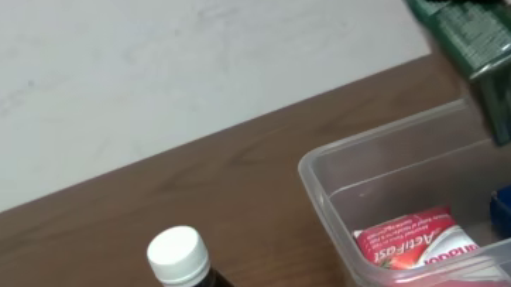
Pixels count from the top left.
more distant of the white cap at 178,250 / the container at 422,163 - the container
